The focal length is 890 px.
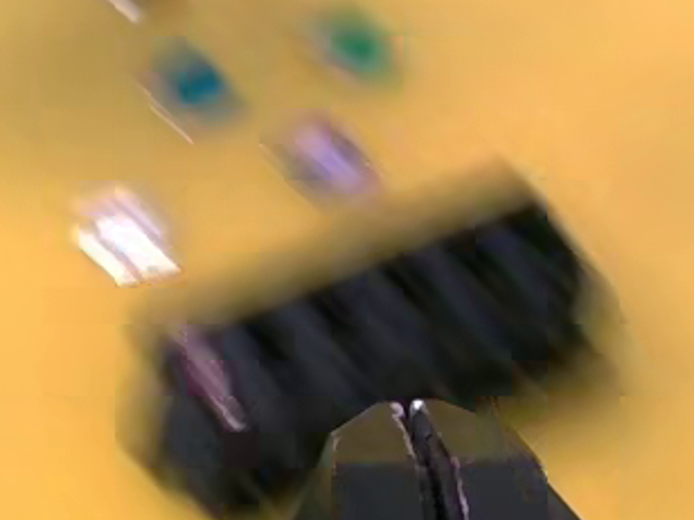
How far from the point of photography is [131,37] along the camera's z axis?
0.257 m

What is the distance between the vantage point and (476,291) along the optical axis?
18.7 cm

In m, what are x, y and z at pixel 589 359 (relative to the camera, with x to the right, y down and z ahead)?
(0.057, 0.023, 0.210)

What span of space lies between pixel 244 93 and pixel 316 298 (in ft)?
0.280

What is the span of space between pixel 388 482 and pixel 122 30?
21.2cm

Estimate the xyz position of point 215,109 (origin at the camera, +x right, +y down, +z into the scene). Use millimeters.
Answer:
(-35, -40, 245)

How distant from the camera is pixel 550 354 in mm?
188

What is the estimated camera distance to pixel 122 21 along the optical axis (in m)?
0.260

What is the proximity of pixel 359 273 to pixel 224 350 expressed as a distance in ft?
0.108

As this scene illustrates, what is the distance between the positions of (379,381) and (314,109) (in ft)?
0.316

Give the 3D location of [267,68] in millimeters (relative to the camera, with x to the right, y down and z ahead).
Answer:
(-22, -52, 254)

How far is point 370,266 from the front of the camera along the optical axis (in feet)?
0.622

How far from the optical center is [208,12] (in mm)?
264

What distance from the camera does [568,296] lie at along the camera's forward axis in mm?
190

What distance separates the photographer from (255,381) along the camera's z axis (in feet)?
0.571

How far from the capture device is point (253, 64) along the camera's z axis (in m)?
0.255
